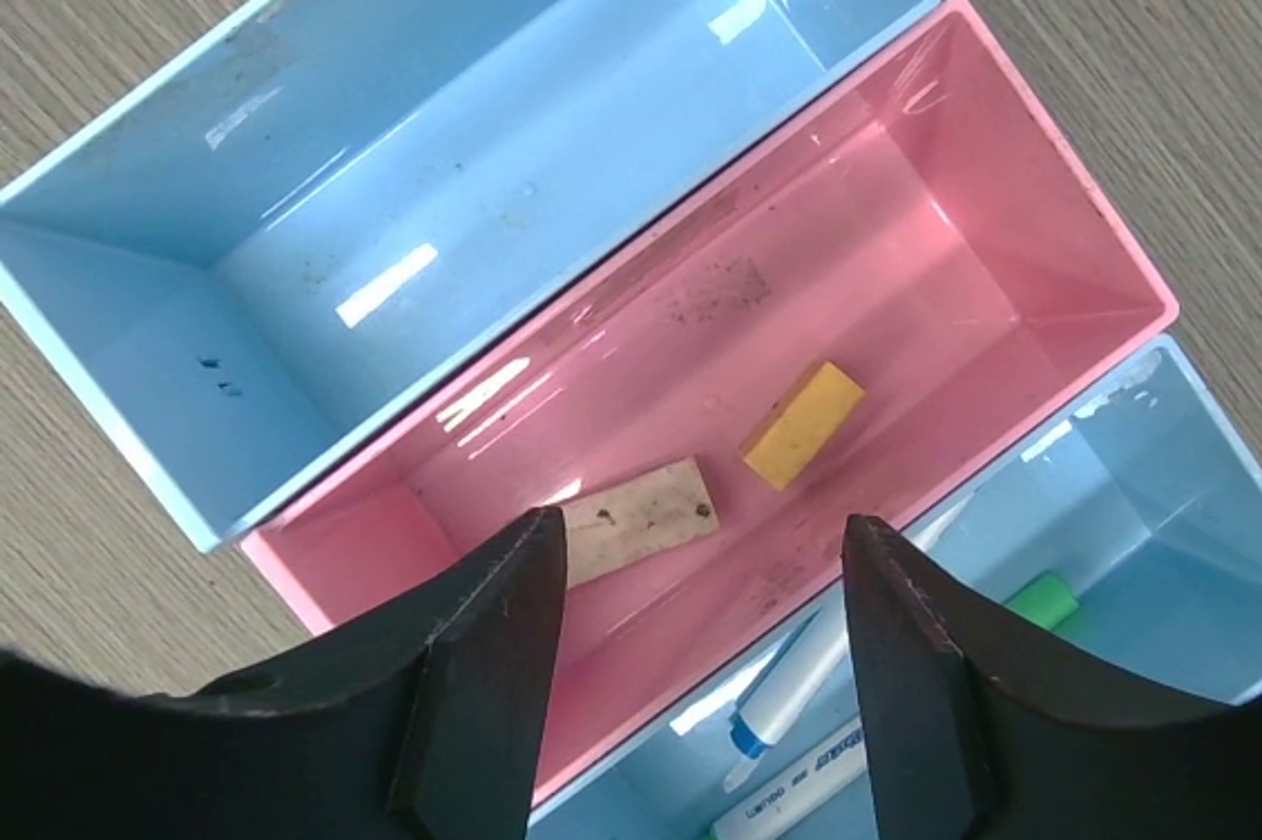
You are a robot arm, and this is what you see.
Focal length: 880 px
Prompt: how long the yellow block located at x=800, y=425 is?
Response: 0.031 m

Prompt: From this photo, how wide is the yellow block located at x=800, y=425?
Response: 0.015 m

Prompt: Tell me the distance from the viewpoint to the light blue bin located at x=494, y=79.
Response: 0.221 m

